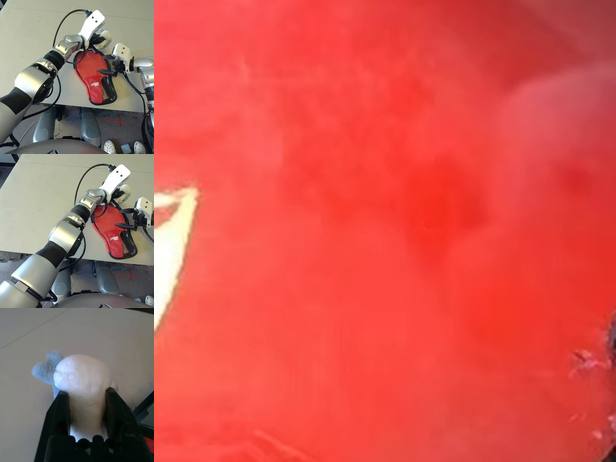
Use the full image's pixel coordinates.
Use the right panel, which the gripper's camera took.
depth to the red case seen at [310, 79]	0.144 meters
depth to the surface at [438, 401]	0.124 meters
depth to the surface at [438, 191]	0.138 meters
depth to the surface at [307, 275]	0.130 meters
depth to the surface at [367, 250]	0.133 meters
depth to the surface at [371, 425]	0.121 meters
